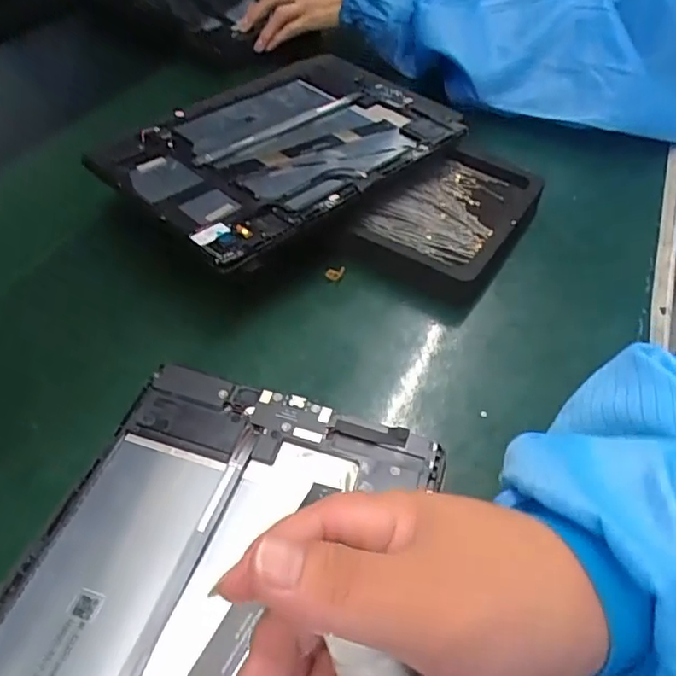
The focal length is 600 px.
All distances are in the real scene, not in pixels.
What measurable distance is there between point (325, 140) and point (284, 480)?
0.263 m

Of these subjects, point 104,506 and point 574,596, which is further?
point 104,506

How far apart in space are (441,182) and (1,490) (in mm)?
355

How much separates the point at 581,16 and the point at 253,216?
14.83 inches

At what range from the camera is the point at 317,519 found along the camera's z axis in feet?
0.590

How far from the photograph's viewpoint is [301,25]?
0.612m

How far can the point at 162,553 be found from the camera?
24.1 centimetres

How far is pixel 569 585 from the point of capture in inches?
6.63

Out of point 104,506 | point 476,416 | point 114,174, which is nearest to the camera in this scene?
point 104,506

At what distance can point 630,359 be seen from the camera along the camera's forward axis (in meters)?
0.243

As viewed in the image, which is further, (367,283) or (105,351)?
(367,283)

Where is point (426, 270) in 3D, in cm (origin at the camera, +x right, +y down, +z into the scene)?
(5.7, -4.4, 38.6)

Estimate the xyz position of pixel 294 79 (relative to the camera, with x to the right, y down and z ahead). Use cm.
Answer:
(-3.5, -21.1, 48.8)

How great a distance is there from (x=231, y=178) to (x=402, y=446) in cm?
21.4

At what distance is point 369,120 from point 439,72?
15.0 centimetres

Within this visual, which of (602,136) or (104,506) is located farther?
(602,136)

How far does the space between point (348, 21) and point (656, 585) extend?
588 mm

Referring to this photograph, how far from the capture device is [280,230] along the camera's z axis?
1.166 ft

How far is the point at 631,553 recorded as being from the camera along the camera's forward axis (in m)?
0.167

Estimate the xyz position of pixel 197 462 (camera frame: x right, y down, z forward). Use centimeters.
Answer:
(-6.4, 5.7, 27.2)

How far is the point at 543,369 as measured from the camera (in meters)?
0.362

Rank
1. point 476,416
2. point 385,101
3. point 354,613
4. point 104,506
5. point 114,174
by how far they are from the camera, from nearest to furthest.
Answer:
point 354,613 → point 104,506 → point 476,416 → point 114,174 → point 385,101

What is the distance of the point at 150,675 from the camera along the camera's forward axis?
213 millimetres
